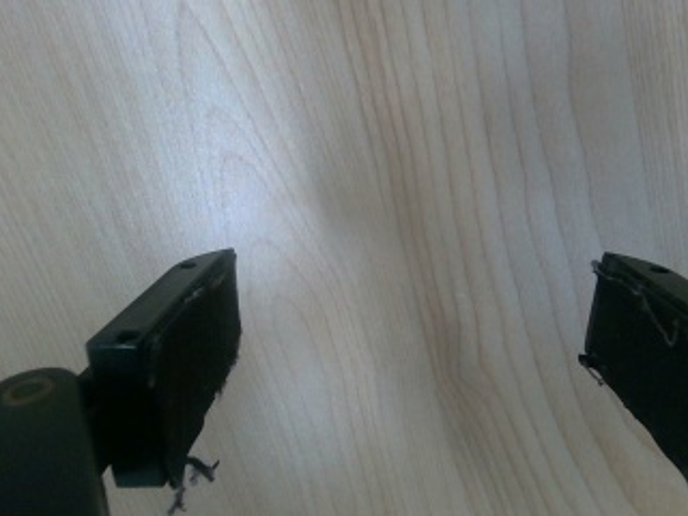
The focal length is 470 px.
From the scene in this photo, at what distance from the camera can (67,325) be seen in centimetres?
17.2

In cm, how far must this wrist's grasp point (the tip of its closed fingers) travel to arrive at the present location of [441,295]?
5.6

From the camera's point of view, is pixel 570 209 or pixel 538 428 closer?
pixel 570 209

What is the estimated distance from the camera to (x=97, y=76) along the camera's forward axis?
15.0cm

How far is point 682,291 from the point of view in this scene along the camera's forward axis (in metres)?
0.077

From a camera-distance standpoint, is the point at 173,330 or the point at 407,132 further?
the point at 407,132

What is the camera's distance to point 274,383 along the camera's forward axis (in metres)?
0.174

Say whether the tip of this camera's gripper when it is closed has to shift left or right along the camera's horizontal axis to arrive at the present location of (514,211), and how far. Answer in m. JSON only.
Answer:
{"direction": "right", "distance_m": 0.043}

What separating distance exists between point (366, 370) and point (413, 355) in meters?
0.018

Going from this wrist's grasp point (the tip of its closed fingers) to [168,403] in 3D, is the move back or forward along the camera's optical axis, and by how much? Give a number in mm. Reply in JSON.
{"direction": "back", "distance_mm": 40}

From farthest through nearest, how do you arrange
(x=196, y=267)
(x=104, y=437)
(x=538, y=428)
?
1. (x=538, y=428)
2. (x=196, y=267)
3. (x=104, y=437)

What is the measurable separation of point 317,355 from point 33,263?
4.08 inches

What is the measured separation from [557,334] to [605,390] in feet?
0.100

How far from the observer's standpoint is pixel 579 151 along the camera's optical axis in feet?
0.488

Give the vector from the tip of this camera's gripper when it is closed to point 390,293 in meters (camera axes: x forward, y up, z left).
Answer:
(0.052, -0.006, -0.002)

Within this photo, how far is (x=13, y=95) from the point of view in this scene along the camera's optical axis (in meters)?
0.153

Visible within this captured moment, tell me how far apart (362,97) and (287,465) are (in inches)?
5.48

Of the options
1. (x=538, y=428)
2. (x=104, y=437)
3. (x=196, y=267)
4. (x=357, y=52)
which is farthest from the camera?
(x=538, y=428)

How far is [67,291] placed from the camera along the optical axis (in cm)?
16.8

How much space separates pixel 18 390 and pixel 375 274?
0.112 meters

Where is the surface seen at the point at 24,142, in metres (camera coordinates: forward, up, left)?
(0.156, 0.037, 0.104)

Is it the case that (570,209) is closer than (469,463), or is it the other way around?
(570,209)

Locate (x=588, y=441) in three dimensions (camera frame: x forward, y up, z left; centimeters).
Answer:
(17.6, -7.1, -9.5)

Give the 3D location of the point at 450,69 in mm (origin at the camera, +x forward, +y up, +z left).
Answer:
(145, 59, -33)

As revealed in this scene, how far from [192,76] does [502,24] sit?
9.7 centimetres

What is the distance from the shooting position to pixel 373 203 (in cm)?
15.6

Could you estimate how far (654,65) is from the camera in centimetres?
14.1
